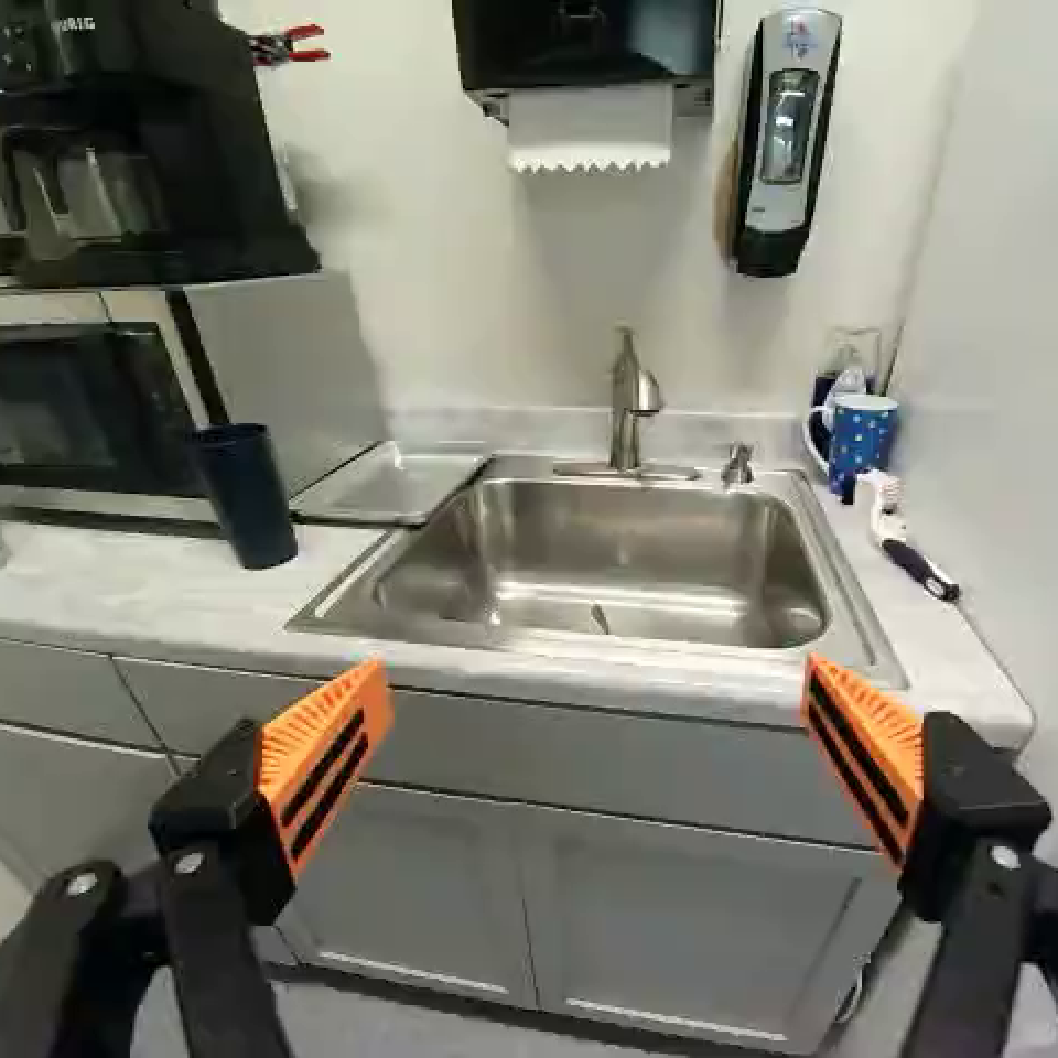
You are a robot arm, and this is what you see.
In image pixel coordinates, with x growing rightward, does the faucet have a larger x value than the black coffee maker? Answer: Yes.
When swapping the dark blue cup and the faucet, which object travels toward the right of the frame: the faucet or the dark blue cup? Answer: The dark blue cup.
